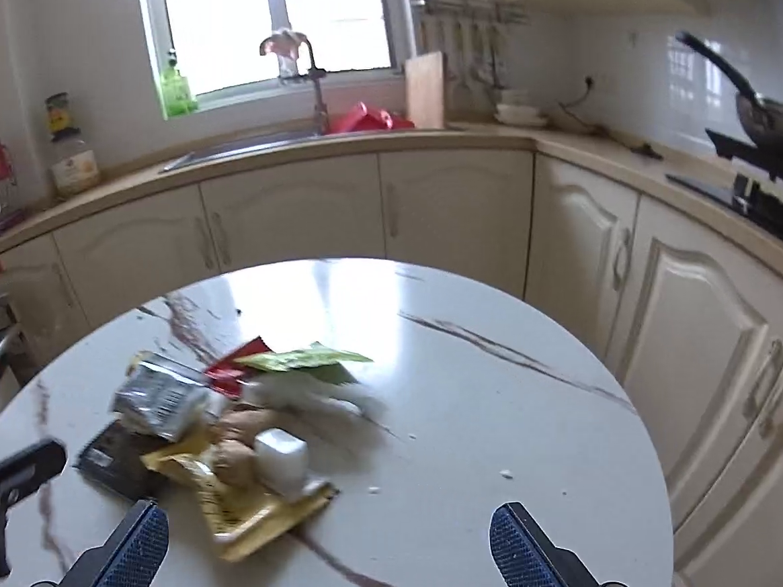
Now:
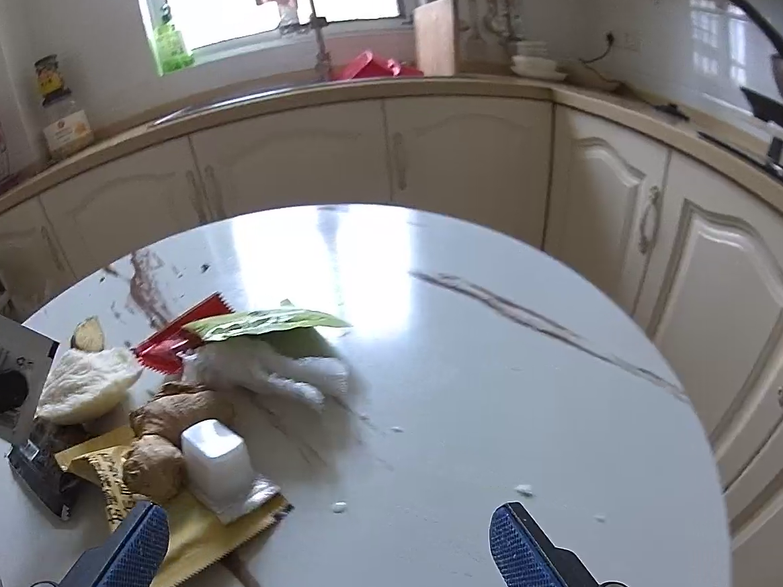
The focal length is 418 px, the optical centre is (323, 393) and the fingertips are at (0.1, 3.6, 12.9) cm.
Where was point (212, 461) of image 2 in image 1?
[282, 458]
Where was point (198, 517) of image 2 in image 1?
[270, 500]
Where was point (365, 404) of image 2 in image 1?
[386, 419]
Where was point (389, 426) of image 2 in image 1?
[406, 434]
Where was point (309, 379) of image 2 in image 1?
[349, 399]
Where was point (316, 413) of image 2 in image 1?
[352, 425]
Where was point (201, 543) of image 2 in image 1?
[274, 517]
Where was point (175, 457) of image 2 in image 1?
[251, 455]
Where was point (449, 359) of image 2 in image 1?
[448, 386]
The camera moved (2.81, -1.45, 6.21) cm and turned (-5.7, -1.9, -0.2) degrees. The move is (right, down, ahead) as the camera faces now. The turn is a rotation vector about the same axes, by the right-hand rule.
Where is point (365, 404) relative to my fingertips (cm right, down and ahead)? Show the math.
Same point in image 1: (386, 419)
Lens distortion: small
Without the rotation = (386, 419) rotated by (5.7, 1.9, 0.2) degrees = (400, 378)
Disparity in x = 400 - 365 = 35 px
Pixels from centre = 400 - 323 = 77 px
Depth = (focal length · move right - pixels from centre · move ahead) / disparity = (418 · 2.81 - 77 · 6.21) / 35 = (1174.58 - 478.17) / 35 = 696.41 / 35 = 19.9 cm
Right of the camera = (x - centre x) · depth / focal length = (365 - 323) · 19.9 / 418 = 2.0 cm
Down from the camera = (y - centre y) · depth / focal length = (404 - 393) · 19.9 / 418 = 0.5 cm
Offset = (right, down, depth) - fingertips = (2.0, 0.5, 19.9) - (0.1, 3.6, 12.9) = (1.9, -3.1, 7.0) cm
If I closed now, would that point be between the fingertips? no
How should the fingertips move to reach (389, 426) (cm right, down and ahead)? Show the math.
Same point in image 1: (406, 434)
Lens distortion: small
Without the rotation = (406, 434) rotated by (5.7, 1.9, 0.2) degrees = (420, 393)
Disparity in y = 393 - 426 = -33 px
Pixels from centre = 393 - 393 = 0 px
Depth = (focal length · move down - pixels from centre · move ahead) / disparity = (418 · (-1.45) - 0 · 6.21) / (-33) = (-606.1 - 0) / (-33) = -606.1 / (-33) = 18.4 cm
Right of the camera = (x - centre x) · depth / focal length = (389 - 323) · 18.4 / 418 = 2.9 cm
Down from the camera = (y - centre y) · depth / focal length = (426 - 393) · 18.4 / 418 = 1.5 cm
Offset = (right, down, depth) - fingertips = (2.9, 1.5, 18.4) - (0.1, 3.6, 12.9) = (2.8, -2.1, 5.5) cm
If I closed now, would that point be between the fingertips? no
